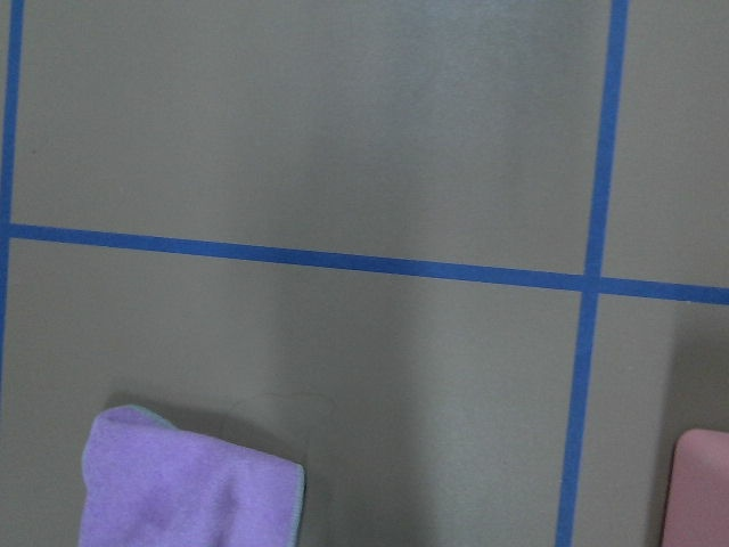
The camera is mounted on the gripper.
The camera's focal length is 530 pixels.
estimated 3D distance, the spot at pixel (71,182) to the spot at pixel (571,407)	37 centimetres
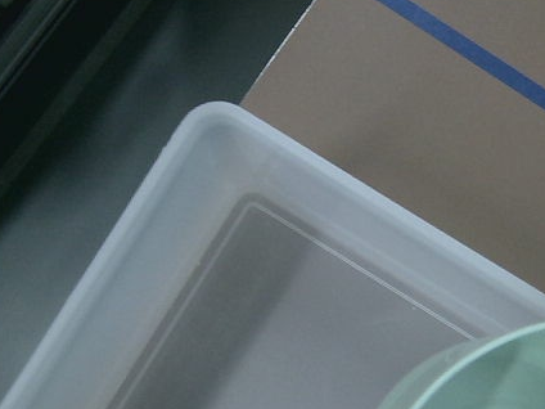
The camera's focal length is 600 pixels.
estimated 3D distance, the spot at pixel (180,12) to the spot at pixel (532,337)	113 centimetres
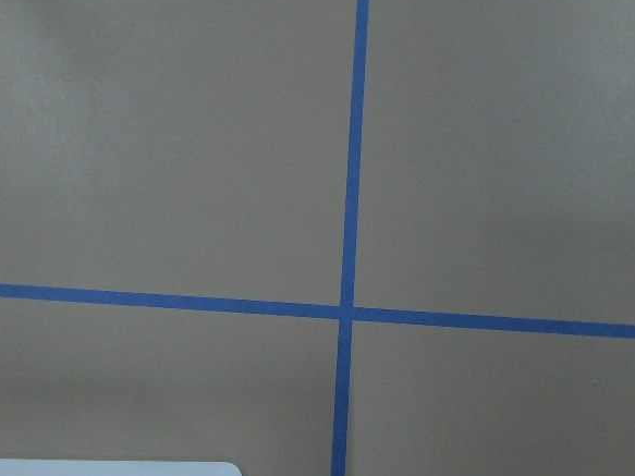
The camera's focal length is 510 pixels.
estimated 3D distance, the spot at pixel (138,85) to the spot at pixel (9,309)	20 centimetres
